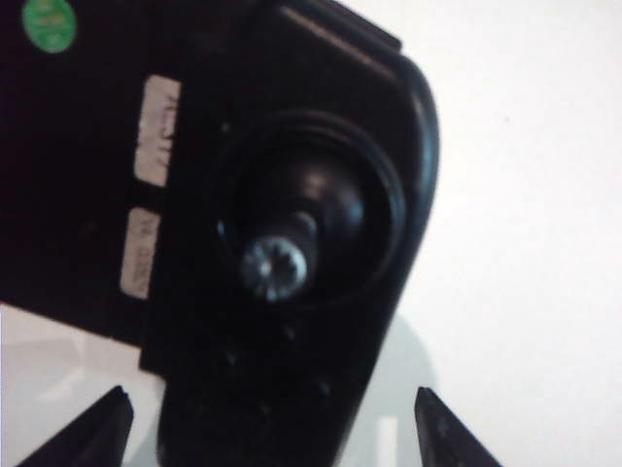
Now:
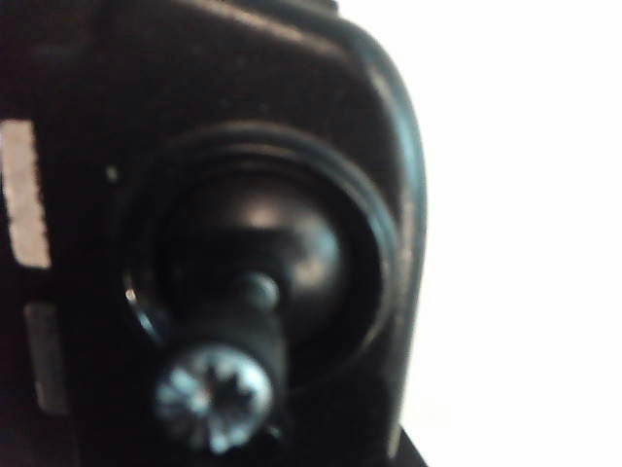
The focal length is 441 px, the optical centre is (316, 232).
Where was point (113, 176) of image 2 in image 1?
[225, 130]
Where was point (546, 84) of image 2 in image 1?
[550, 138]
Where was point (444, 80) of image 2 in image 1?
[473, 117]
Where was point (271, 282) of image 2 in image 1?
[314, 222]
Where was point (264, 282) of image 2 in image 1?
[309, 220]
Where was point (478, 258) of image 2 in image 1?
[468, 262]
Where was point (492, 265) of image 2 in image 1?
[477, 270]
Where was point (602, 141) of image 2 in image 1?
[585, 193]
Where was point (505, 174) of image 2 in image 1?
[504, 201]
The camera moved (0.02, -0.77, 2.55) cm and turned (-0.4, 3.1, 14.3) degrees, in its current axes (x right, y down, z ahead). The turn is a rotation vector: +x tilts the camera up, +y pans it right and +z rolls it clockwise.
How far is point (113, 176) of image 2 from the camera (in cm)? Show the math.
In image 1: (225, 130)
Lens distortion: small
Without the rotation = (225, 130) rotated by (0.4, -3.1, -14.3) degrees = (177, 154)
Shift in x = 177 - 113 = 64 px
Pixels from centre = 177 - 316 = -139 px
Depth = (focal length * move right - pixels from centre * move ahead) / shift = (441 * 0.02 - (-139) * 2.55) / 64 = (8.82 - (-354.45)) / 64 = 363.27 / 64 = 5.7 cm
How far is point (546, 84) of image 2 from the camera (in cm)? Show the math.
In image 1: (550, 138)
Lens distortion: small
Without the rotation = (550, 138) rotated by (0.4, -3.1, -14.3) degrees = (491, 86)
Shift in x = 491 - 546 = -55 px
Pixels from centre = 491 - 316 = 175 px
Depth = (focal length * move right - pixels from centre * move ahead) / shift = (441 * 0.02 - 175 * 2.55) / (-55) = (8.82 - 446.25) / (-55) = -437.43 / (-55) = 8.0 cm
